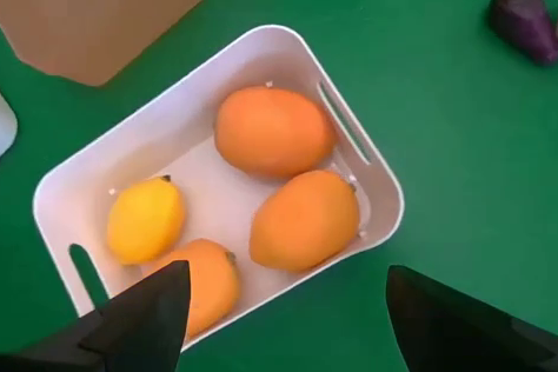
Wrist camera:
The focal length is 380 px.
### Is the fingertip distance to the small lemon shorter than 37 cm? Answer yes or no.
Yes.

